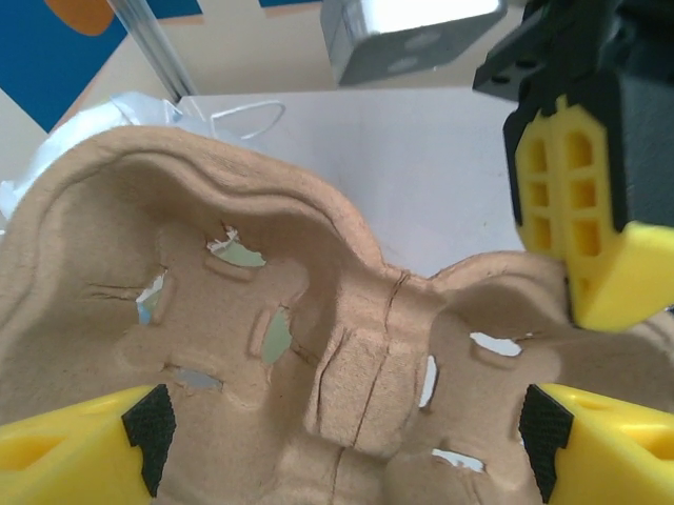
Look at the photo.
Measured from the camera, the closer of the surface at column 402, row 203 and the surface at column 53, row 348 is the surface at column 53, row 348.
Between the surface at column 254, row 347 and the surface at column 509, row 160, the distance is 4.4 inches.
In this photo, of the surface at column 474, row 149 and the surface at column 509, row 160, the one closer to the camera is the surface at column 509, row 160.
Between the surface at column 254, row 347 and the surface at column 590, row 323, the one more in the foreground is the surface at column 590, row 323.
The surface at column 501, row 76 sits 5.7 inches from the camera.
